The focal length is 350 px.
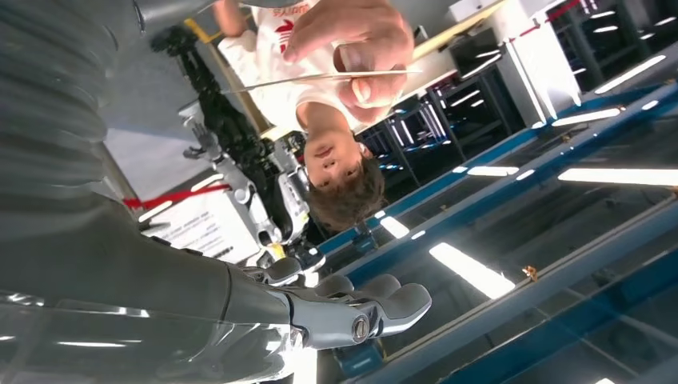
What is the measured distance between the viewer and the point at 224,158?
68.90 inches

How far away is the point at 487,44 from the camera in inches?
108.78

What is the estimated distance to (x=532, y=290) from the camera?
2.18m
